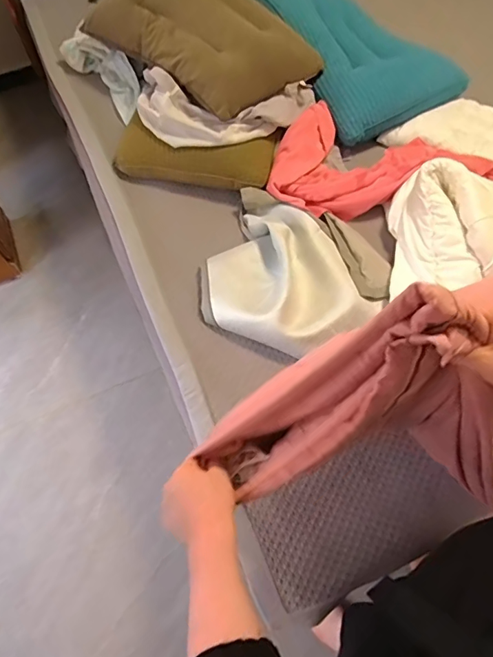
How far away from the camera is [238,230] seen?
1.208 metres

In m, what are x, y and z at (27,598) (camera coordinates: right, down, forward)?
(-0.592, 0.727, 1.270)

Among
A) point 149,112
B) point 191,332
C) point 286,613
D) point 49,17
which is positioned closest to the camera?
point 286,613

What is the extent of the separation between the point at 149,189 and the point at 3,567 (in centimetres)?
112.3

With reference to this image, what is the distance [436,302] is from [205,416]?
658 millimetres

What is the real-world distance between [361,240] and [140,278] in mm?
556

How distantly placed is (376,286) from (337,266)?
0.343ft

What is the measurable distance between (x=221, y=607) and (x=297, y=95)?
1.207m

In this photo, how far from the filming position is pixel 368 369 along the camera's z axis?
458 mm

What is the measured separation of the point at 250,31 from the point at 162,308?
29.63 inches

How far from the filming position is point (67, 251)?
170.5 centimetres

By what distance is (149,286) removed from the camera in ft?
3.657

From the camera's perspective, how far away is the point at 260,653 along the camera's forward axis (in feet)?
1.339

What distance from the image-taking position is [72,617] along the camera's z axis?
4.085 ft

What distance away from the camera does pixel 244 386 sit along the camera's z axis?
100.5cm

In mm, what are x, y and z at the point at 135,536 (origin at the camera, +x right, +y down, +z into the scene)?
(-311, 583, 1321)

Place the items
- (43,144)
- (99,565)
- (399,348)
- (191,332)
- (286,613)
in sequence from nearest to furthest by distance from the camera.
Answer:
(399,348) < (286,613) < (191,332) < (99,565) < (43,144)

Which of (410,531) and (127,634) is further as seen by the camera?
(127,634)

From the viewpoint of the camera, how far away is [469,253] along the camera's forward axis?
1.045 meters

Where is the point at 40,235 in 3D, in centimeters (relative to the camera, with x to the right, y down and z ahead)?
(-82.3, -36.9, 184.4)

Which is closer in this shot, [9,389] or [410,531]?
[410,531]

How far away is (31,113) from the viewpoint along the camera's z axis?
2.083m

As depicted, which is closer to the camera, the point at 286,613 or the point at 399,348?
the point at 399,348
